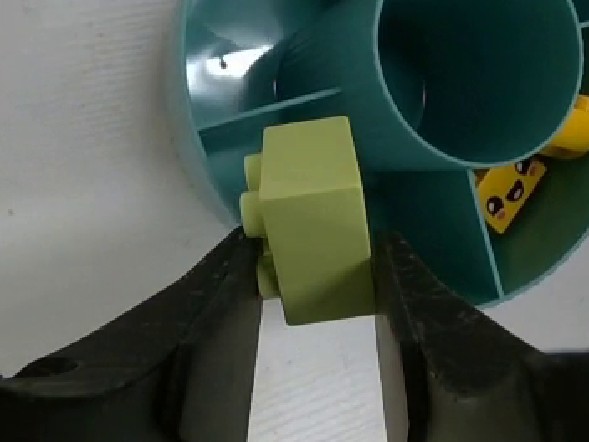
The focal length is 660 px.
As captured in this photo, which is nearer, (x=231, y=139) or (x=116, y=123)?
(x=231, y=139)

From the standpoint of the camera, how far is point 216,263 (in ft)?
0.39

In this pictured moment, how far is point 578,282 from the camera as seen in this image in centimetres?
31.7

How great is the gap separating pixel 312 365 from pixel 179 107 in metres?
0.14

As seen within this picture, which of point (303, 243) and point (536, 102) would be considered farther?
point (536, 102)

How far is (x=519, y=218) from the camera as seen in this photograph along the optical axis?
0.23 m

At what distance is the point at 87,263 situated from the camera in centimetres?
25.6

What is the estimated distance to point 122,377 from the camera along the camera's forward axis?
0.07 m

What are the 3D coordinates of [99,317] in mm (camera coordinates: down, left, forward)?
(36, 74, 259)

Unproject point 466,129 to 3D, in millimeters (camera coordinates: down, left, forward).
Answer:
(-31, -58, 218)

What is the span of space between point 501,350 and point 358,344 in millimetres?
213

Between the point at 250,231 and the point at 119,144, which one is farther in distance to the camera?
the point at 119,144

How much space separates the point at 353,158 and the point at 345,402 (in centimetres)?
18.3

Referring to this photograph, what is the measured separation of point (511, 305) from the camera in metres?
0.31

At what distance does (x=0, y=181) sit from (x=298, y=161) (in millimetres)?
156

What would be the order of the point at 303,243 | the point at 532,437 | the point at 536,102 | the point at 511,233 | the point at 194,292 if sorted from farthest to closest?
the point at 511,233, the point at 536,102, the point at 303,243, the point at 194,292, the point at 532,437

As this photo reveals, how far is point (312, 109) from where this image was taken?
0.19m

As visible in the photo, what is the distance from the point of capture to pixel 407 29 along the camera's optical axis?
23.6 centimetres

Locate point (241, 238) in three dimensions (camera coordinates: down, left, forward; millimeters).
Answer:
(3, 11, 135)

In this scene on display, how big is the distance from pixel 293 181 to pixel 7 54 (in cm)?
16.5

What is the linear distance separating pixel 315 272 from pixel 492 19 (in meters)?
0.12

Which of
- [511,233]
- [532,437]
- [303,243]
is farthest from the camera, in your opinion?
[511,233]

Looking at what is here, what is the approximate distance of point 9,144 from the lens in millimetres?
246
